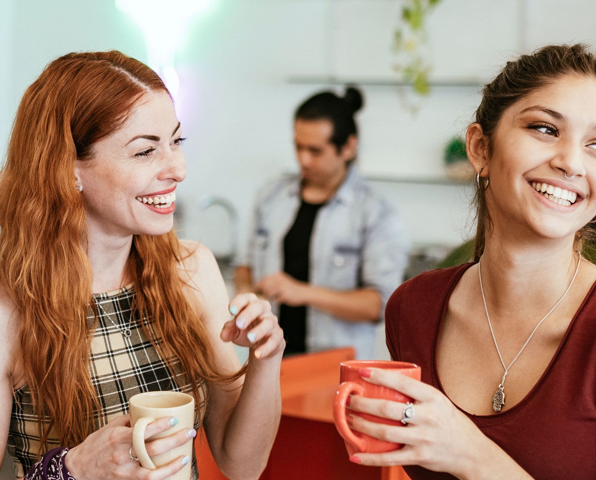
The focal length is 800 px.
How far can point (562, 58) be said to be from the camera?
122 cm

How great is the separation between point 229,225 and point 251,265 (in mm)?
1773

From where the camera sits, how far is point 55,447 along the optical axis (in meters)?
1.17

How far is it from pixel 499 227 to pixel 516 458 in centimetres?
37

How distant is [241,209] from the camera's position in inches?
198

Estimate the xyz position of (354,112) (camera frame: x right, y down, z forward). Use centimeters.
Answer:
(23, -51, 321)

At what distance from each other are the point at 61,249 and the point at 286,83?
12.2ft

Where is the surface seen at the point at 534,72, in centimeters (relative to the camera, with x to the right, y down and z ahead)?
(37, -26, 123)

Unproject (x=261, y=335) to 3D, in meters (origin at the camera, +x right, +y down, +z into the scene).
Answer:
(-0.06, 0.15, 1.22)

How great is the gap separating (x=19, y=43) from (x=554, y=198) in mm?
5209

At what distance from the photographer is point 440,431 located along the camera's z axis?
0.93m

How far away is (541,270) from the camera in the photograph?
1.23m

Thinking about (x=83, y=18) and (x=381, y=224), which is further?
(x=83, y=18)

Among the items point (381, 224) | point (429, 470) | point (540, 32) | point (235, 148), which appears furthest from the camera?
point (235, 148)

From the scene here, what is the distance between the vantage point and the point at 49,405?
1253 mm

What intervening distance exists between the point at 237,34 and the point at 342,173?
2242mm

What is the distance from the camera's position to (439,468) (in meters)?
0.96

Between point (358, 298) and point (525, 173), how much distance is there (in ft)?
5.78

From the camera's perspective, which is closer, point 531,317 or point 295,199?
point 531,317

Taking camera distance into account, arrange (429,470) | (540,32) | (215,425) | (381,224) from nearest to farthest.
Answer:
(429,470)
(215,425)
(381,224)
(540,32)

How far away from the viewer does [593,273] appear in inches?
48.4

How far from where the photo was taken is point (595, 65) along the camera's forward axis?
1231mm

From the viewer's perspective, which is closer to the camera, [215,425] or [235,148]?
[215,425]
